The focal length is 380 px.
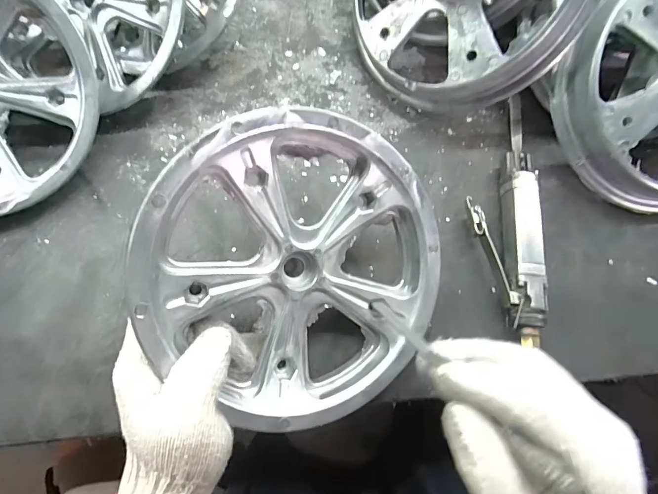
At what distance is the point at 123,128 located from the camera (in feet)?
1.238

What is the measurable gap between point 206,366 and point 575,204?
0.350 meters

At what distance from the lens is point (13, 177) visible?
33.6 centimetres

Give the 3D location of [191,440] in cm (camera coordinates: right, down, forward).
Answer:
(-7.7, 10.8, 21.3)

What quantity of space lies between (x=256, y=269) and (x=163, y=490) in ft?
0.471

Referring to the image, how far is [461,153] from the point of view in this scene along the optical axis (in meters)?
0.374

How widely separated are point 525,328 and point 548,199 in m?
0.133

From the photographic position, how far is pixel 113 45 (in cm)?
37.3

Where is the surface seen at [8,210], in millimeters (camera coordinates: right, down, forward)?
(-278, -32, 331)

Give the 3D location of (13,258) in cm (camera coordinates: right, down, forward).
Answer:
(-27.6, 1.0, 33.5)

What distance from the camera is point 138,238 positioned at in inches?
8.61

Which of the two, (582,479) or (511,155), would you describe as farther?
(511,155)

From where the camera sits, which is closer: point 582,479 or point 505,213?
point 582,479

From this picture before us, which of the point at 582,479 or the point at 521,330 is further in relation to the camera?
the point at 521,330

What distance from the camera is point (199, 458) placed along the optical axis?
0.716 ft

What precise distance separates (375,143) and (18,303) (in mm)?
325

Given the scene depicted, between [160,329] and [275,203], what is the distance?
0.110 meters

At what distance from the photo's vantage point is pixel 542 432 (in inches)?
6.85

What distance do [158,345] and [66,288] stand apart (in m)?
0.162

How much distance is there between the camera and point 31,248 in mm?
339

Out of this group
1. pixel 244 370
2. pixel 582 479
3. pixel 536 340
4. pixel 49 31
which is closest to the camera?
pixel 582 479

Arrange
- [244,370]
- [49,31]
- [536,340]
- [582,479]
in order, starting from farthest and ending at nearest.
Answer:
1. [49,31]
2. [536,340]
3. [244,370]
4. [582,479]

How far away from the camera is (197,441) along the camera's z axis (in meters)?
0.214
